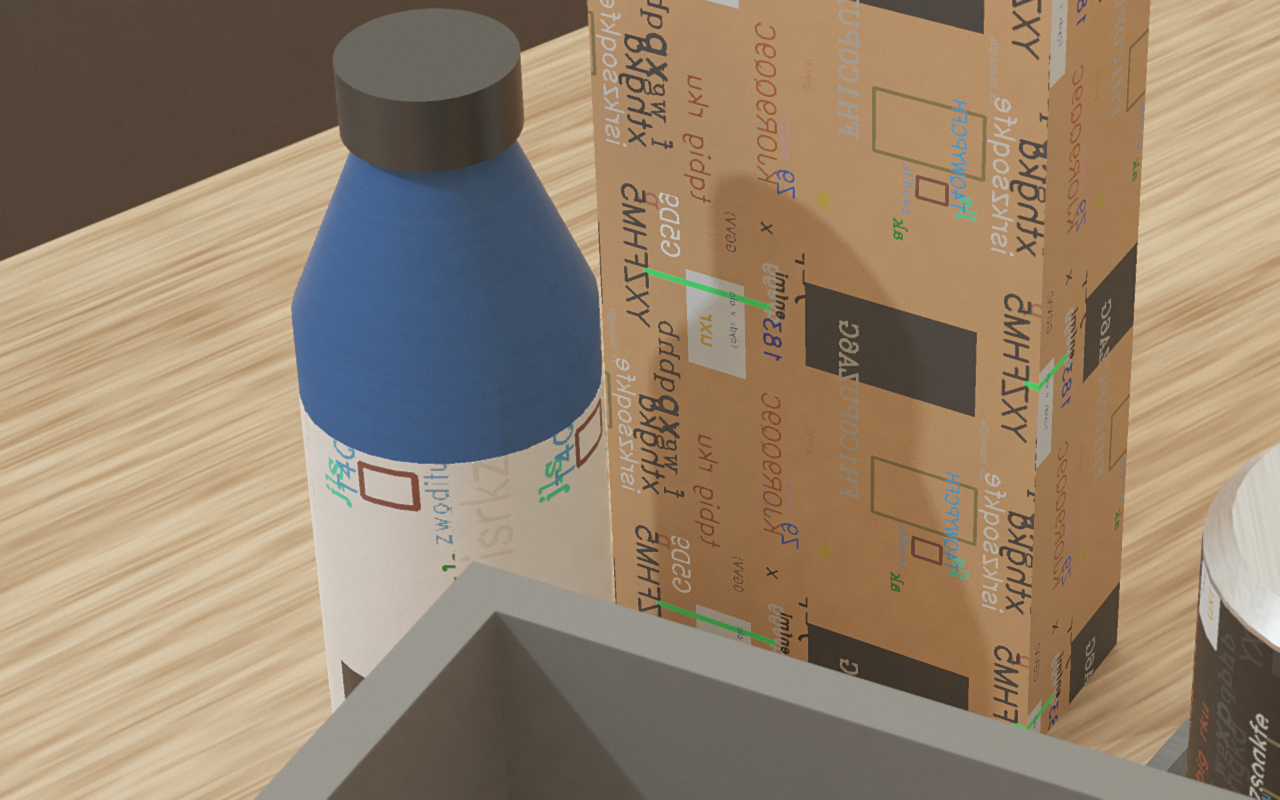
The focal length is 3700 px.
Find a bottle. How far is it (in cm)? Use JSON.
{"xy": [443, 345], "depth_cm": 59.4}
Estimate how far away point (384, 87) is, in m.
0.581
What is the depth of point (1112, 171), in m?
0.632
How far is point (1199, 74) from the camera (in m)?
0.883
